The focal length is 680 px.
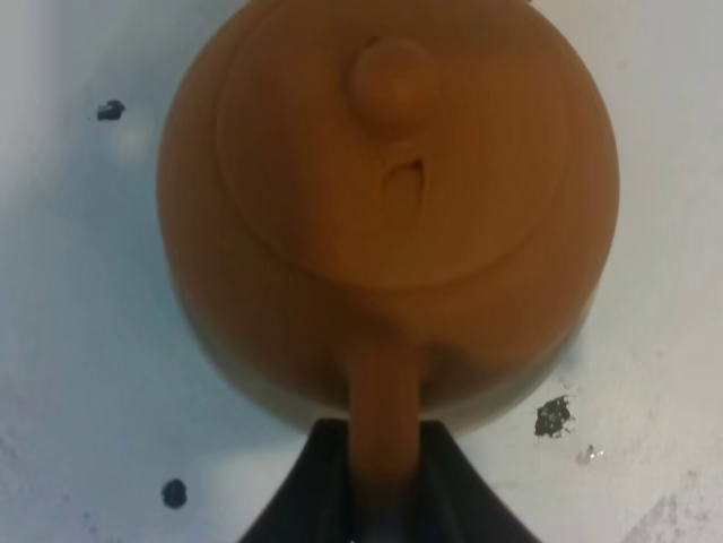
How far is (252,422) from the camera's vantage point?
0.186 m

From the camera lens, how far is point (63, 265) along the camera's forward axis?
0.616 ft

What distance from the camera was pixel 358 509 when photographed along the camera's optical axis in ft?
0.320

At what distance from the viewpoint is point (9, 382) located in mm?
191

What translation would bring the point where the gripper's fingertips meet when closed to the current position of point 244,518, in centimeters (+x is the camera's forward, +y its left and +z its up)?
(6.4, 3.7, -3.6)

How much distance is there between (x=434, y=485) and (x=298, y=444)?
95mm

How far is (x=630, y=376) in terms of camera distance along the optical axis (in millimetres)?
178

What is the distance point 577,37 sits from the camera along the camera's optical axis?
173 millimetres

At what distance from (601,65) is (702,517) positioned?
0.389 ft

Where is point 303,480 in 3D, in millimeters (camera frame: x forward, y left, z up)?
(97, 9, -29)

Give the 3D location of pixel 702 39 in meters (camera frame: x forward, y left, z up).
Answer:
(0.171, -0.083, 0.059)

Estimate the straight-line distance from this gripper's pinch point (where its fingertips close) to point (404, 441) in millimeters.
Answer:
26

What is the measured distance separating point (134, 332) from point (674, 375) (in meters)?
0.143

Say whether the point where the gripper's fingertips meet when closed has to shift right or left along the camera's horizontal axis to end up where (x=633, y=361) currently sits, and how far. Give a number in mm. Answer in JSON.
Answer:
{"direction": "right", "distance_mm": 65}

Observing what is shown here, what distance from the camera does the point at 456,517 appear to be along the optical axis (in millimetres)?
88

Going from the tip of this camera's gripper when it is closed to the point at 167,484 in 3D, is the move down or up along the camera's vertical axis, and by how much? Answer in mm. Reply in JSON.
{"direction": "down", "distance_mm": 27}

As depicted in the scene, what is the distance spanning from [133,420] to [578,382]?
0.120 metres

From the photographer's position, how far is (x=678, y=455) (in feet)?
0.585

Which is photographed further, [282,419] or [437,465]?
[282,419]

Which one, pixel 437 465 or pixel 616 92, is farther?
pixel 616 92

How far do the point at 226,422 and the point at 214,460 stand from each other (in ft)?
0.037

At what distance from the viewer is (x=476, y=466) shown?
7.20 inches

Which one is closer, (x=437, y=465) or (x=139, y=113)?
(x=437, y=465)

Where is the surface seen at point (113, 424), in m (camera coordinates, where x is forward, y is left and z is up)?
(0.189, 0.070, -0.041)
